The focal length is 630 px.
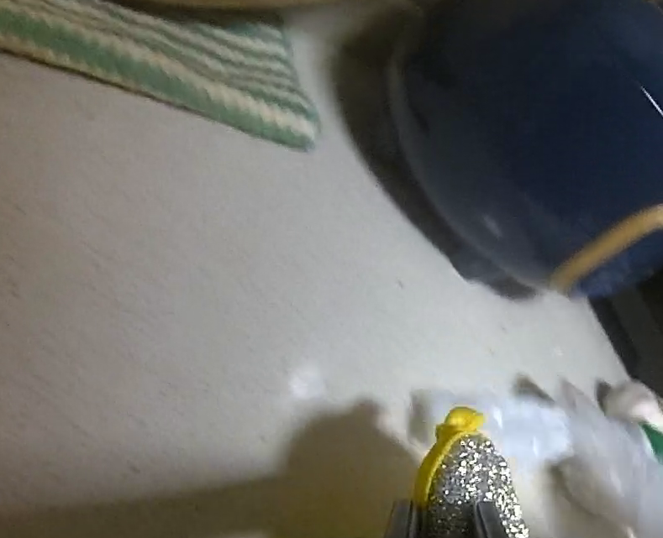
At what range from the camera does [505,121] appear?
0.985 feet

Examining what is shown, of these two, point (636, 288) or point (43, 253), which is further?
point (636, 288)

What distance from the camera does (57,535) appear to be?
140 millimetres

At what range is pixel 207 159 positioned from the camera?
27.3cm

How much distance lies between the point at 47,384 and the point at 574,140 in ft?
0.83

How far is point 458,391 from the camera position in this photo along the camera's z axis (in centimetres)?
29.8

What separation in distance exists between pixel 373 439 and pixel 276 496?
58 millimetres

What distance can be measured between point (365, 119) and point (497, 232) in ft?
0.42

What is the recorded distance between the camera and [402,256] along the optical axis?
33.8cm

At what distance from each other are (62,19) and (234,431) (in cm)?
18.7

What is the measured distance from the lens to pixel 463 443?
0.17 metres

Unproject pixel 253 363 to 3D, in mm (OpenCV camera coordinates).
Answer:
(-28, 33, 222)

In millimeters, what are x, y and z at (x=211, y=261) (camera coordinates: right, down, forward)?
(-46, -4, 239)

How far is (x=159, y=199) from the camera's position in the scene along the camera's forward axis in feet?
0.78

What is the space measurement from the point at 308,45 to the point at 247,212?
7.69 inches

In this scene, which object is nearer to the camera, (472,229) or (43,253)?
(43,253)

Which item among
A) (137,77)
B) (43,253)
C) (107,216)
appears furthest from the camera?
(137,77)

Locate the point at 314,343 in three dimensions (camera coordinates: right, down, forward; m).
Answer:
(-0.007, 0.029, 0.250)

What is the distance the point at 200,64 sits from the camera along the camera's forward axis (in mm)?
292

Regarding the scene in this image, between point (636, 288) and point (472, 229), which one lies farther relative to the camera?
point (636, 288)

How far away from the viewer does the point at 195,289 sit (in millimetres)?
225

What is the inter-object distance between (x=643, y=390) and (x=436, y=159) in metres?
0.22

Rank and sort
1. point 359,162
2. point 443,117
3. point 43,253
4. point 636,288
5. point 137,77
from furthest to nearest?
1. point 636,288
2. point 359,162
3. point 443,117
4. point 137,77
5. point 43,253
